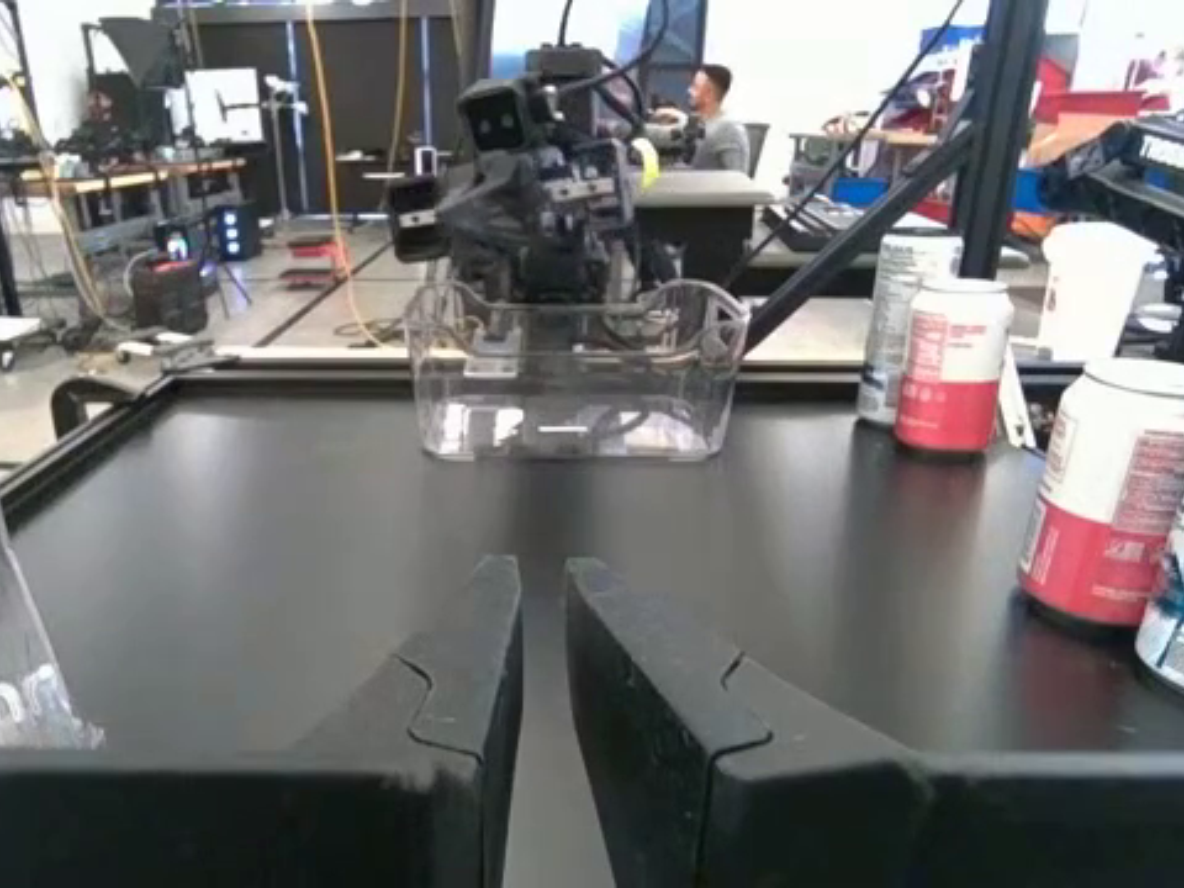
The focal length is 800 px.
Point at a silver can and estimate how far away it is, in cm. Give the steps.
Position in the image: (921, 257)
Endpoints: (877, 423), (924, 234)
Apparent size = sqrt((924 - 877)^2 + (423 - 234)^2) = 195 px
Physical size: about 15.5 cm
Distance = focal length * physical size / apparent size = 800 * 15.5 / 195 = 63.6 cm
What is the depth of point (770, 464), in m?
0.614
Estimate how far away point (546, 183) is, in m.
0.536
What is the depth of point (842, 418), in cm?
70.3
